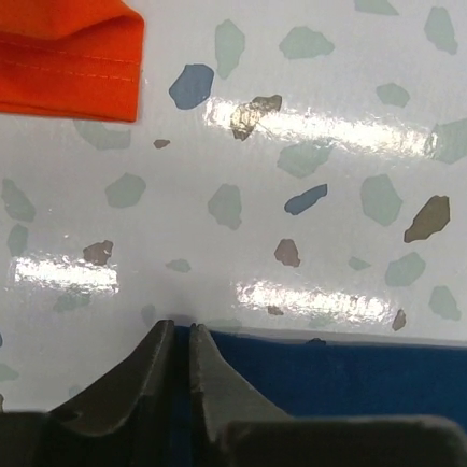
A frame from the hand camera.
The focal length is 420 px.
The left/right gap between the gripper fingers and the cloth at (58, 58) measures 36 millimeters left.
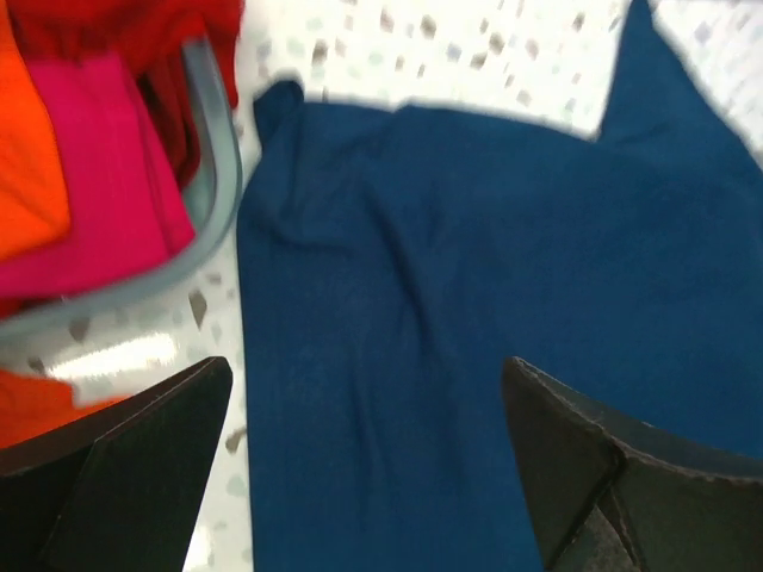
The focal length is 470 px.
The left/right gap between the gripper fingers and the grey tray at (212, 193) measures 101 millimeters left.
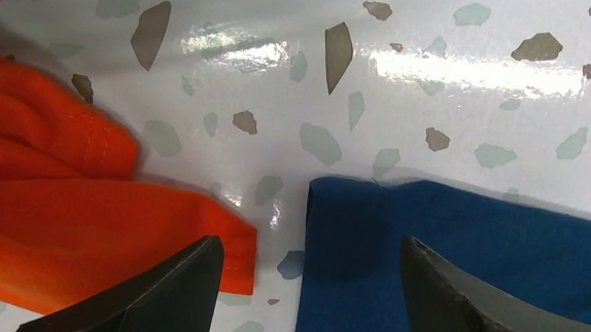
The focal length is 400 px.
The left/right gap between the gripper fingers and the cloth at (587, 271) measures 119 millimeters right.
